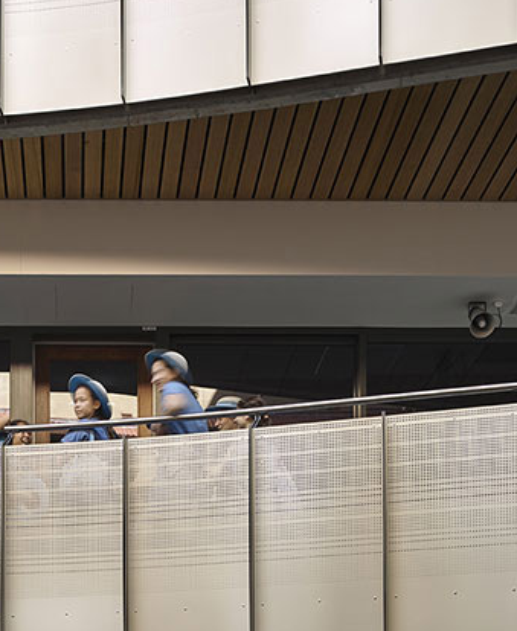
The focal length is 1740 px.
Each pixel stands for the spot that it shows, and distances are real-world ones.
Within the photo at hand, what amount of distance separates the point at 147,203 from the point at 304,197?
1301mm

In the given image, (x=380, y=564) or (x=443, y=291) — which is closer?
(x=380, y=564)

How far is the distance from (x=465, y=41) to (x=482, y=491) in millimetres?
3114

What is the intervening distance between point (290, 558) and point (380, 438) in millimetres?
1021

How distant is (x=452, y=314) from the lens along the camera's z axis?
15.3 m

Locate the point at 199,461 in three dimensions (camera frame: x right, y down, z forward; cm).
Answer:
(-41, 101, 1213)

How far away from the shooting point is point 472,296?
14850 millimetres

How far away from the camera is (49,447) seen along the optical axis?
487 inches

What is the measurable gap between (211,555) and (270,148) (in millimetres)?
3529

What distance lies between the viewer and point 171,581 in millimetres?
12009

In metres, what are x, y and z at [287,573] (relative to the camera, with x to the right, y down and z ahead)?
(0.20, 1.76, 11.85)

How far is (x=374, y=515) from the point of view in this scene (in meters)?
11.8

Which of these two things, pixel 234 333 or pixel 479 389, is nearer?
pixel 479 389

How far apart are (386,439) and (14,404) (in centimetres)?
458

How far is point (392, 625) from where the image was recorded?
38.1 feet

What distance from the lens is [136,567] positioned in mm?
12097

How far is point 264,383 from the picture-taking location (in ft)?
50.8

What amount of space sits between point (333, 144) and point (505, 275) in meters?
1.90

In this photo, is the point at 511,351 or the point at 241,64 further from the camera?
the point at 511,351

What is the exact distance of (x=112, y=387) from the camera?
15454mm

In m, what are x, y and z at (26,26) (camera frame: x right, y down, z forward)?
(-1.75, -2.17, 13.19)
